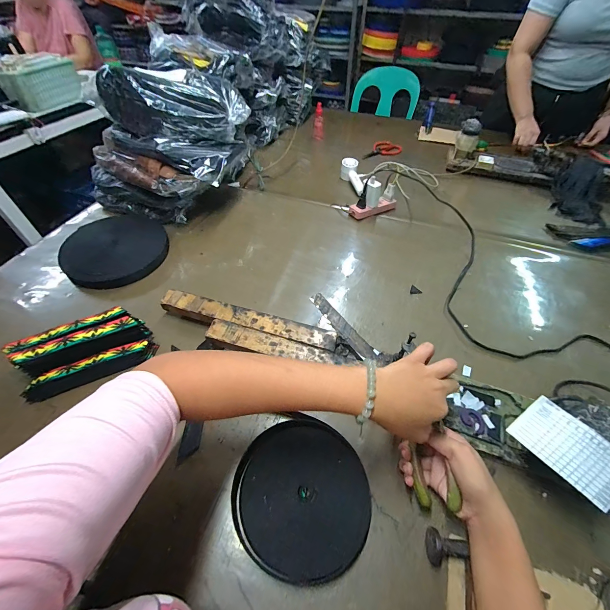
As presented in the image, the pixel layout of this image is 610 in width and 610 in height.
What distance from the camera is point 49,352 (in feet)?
1.48

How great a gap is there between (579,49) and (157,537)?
70.08 inches

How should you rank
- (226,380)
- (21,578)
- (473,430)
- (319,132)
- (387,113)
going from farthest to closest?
(387,113)
(319,132)
(473,430)
(226,380)
(21,578)

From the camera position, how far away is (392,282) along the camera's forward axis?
63.4cm

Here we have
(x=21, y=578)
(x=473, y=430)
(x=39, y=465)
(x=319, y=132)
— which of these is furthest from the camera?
(x=319, y=132)

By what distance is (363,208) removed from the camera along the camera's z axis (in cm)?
77.5

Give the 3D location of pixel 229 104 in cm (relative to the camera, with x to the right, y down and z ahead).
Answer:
(-17.9, -47.5, 68.8)

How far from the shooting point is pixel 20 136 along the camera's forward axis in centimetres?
116.9

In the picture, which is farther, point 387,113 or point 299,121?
point 387,113

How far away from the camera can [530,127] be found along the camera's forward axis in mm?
1074

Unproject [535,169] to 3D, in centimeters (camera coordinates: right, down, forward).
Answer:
(75.3, -44.1, 94.9)

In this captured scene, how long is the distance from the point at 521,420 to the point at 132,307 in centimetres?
66.7

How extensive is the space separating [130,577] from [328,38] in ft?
9.12

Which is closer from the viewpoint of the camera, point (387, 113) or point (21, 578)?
point (21, 578)

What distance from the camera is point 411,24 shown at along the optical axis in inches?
75.61

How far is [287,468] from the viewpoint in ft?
1.23

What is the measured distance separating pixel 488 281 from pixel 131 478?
729 mm

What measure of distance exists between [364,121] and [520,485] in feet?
5.02

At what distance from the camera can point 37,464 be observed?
0.577 feet

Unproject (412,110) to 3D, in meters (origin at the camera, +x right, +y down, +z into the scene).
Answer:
(0.669, -1.215, 1.819)

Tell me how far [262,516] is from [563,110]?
66.50 inches

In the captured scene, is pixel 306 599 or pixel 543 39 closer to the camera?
pixel 306 599

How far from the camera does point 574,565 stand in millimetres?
341
